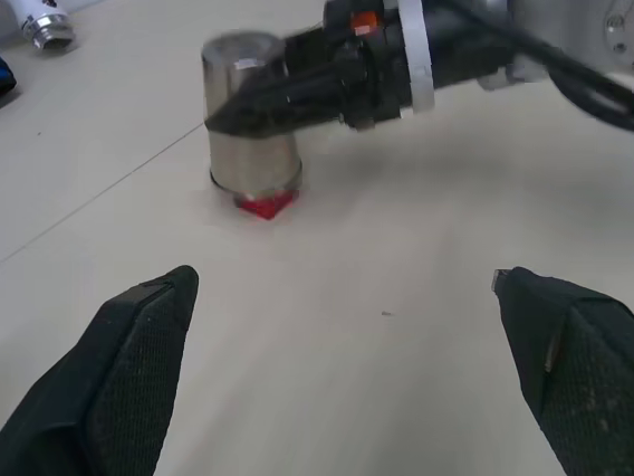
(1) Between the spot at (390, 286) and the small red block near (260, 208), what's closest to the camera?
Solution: the spot at (390, 286)
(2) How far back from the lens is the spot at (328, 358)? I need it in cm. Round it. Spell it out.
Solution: twenty-one centimetres
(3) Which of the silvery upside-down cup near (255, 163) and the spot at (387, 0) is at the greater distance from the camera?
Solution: the silvery upside-down cup near (255, 163)
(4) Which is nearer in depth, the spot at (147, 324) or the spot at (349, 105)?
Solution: the spot at (147, 324)
